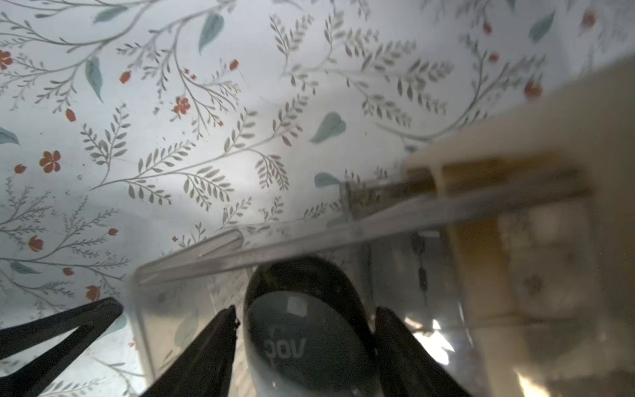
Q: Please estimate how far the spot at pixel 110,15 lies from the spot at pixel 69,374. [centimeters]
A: 26.2
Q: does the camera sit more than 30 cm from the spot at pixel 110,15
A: no
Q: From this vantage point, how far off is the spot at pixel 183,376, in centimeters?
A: 6.1
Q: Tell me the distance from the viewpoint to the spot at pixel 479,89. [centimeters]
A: 18.3
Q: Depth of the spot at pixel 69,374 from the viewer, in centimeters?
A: 17.2
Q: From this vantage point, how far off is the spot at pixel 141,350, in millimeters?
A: 174
